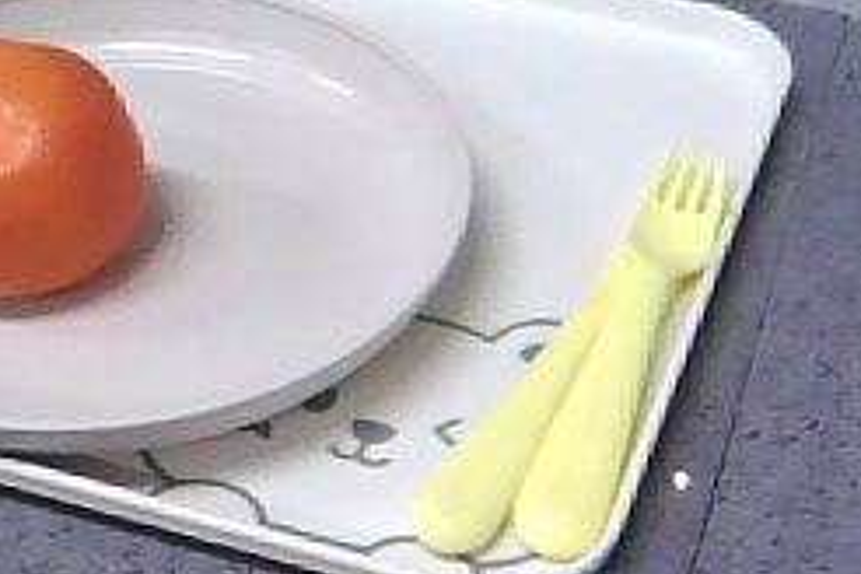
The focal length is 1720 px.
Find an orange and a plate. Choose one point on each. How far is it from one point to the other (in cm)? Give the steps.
Orange: pixel (1, 162), depth ≈ 42.4 cm
Plate: pixel (306, 155), depth ≈ 51.5 cm
Difference across the image ≈ 6.8 cm
Depth difference = 51.5 - 42.4 = 9.1 cm
Total distance = sqrt(difference across the image^2 + depth difference^2) = sqrt(6.8^2 + 9.1^2) = 11.4 cm
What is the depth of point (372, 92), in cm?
52.3
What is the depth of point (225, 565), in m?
0.410
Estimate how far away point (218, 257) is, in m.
0.480
